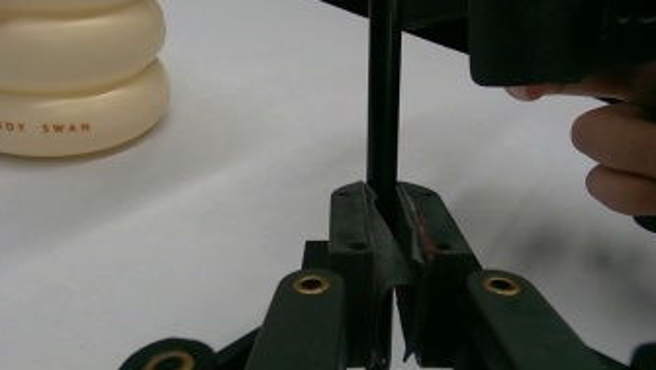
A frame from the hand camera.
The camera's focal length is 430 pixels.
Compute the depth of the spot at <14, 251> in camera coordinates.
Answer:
The spot at <14, 251> sits about 15.6cm away.
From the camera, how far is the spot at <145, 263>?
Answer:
About 16.1cm.
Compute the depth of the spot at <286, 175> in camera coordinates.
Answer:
Roughly 22.0cm.
